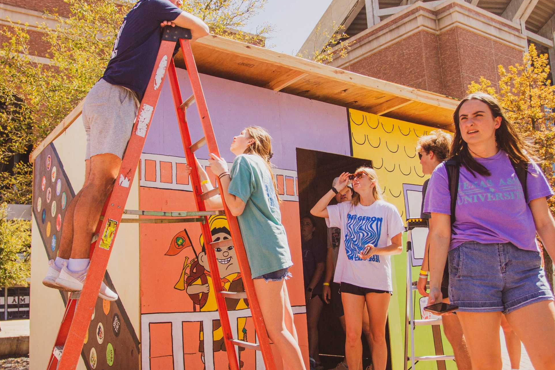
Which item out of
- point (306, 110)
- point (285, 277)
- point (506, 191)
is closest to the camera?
point (506, 191)

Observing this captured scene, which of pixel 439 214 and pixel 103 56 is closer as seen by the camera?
pixel 439 214

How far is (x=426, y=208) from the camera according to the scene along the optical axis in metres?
2.64

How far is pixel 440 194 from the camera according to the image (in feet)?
8.45

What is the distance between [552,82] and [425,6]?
17479 mm

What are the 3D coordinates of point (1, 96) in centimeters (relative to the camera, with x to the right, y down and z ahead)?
(-712, -228, 1201)

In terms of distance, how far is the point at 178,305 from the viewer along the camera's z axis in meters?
3.99

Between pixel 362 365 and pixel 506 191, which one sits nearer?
pixel 506 191

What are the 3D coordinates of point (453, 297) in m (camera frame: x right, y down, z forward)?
(0.89, 0.57, 2.42)

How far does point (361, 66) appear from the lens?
31.1 metres

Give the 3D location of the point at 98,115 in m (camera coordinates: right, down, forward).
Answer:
(-0.98, -0.38, 2.55)

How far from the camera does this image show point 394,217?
4.63 m

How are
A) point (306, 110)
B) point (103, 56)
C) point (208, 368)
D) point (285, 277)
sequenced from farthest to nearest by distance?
point (103, 56) > point (306, 110) > point (208, 368) > point (285, 277)

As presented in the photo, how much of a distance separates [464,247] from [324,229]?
4154 millimetres

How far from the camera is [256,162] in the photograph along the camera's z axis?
10.1 ft

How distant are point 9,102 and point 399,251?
11422 mm

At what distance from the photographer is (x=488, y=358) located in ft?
7.53

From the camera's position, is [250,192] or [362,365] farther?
[362,365]

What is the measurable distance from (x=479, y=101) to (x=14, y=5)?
31.3 m

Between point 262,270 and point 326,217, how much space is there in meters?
2.35

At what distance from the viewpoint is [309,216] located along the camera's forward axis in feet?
21.6

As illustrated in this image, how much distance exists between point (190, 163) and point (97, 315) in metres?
2.22

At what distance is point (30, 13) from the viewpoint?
27.5 m
